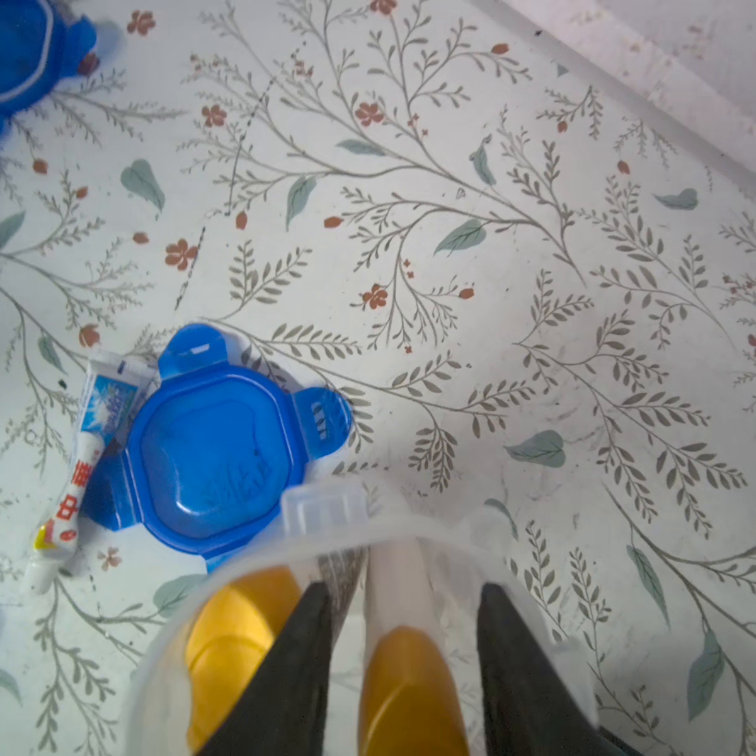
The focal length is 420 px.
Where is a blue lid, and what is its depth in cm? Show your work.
Location: (227, 436)
Opposite edges: (139, 412), (281, 494)
Apparent size = sqrt((281 - 139)**2 + (494 - 412)**2) = 164 px
Physical size ~ 8.0 cm
Depth = focal length * physical size / apparent size = 420 * 8.0 / 164 = 20.5 cm
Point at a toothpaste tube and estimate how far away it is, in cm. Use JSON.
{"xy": [117, 376], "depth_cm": 20.7}
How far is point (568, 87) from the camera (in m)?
0.267
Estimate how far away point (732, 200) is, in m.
0.260
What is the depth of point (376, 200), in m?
0.246
